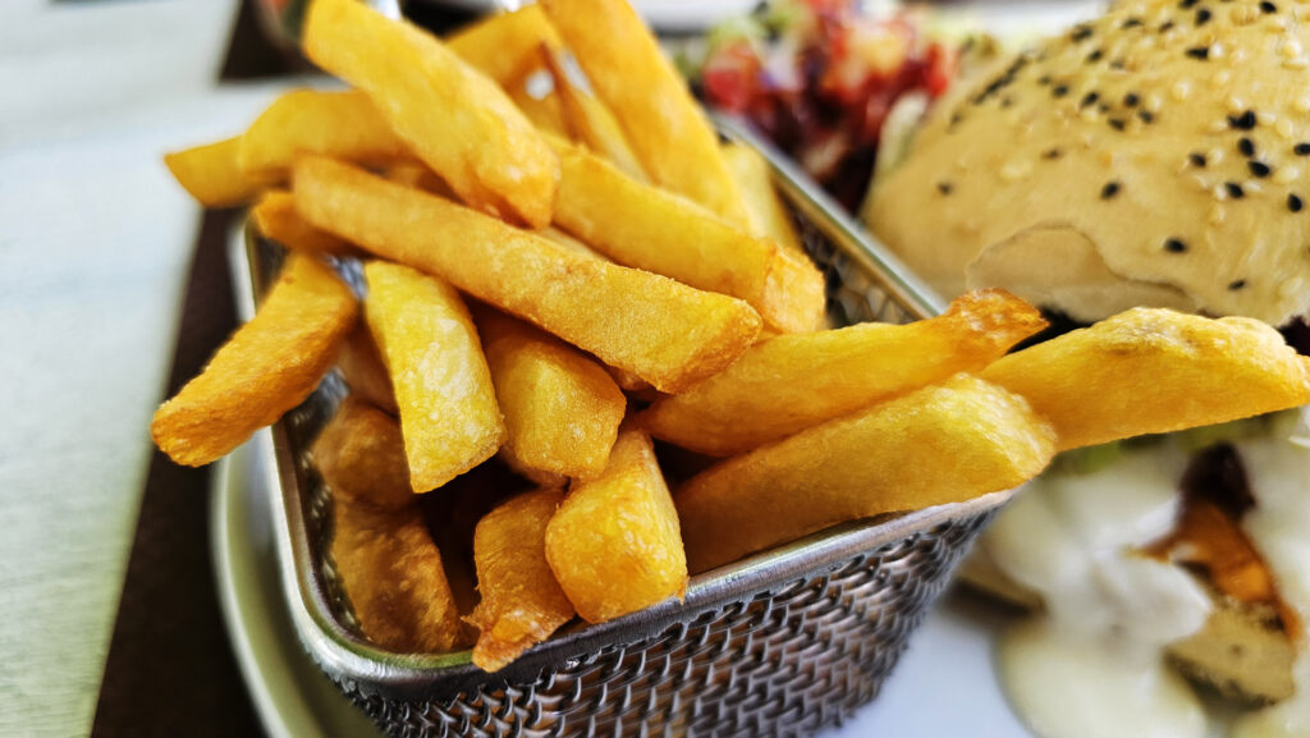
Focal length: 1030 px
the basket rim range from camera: 138 millimeters
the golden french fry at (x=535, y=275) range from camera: 153 millimeters
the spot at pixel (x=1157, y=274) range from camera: 199 millimeters
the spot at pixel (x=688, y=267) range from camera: 163 millimeters
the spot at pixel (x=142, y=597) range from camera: 206 millimeters
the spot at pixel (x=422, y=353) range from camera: 147 millimeters
